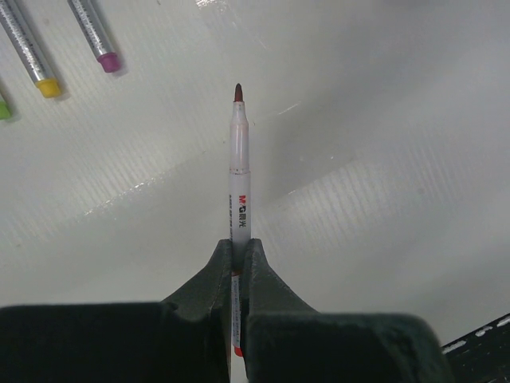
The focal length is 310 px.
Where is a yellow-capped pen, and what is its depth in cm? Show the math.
Pixel: (14, 33)
Edge pixels: (18, 53), (36, 44)
Apparent size = sqrt((36 - 18)^2 + (53 - 44)^2) = 20 px
True size: about 1.1 cm
Depth = focal length * true size / apparent size = 310 * 1.1 / 20 = 17.1 cm
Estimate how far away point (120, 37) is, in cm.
17.0
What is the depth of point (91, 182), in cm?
18.5
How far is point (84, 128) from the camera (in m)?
0.18
